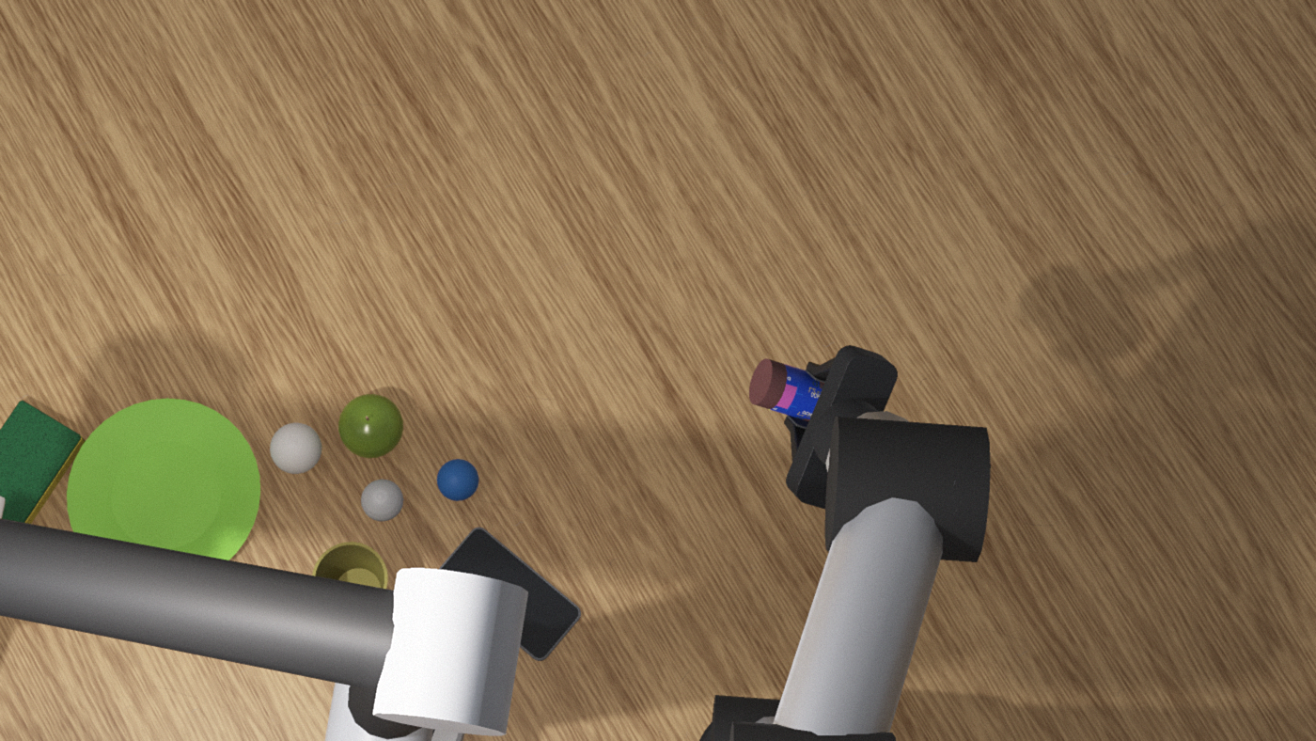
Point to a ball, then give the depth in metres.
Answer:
[295, 448], 2.366 metres

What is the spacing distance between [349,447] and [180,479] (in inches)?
7.14

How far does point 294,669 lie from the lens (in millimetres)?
1725

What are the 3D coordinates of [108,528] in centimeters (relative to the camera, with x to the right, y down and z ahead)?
(-55.8, 16.0, 238.8)

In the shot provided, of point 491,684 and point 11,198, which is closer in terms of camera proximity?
point 491,684

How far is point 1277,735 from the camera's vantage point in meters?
2.364

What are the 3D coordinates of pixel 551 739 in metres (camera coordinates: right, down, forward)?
(-0.107, 0.369, 2.351)

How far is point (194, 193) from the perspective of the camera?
2483mm

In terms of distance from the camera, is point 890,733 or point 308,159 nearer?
point 890,733

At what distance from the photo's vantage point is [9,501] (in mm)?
2374

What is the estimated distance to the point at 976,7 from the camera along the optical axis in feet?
8.361

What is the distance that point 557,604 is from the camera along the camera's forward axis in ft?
7.796

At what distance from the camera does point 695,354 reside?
2.450m

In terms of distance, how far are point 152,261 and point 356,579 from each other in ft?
1.326

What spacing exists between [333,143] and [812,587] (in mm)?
691

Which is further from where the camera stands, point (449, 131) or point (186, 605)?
point (449, 131)

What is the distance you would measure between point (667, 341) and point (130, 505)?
1.892ft

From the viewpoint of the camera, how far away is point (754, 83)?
8.278 feet
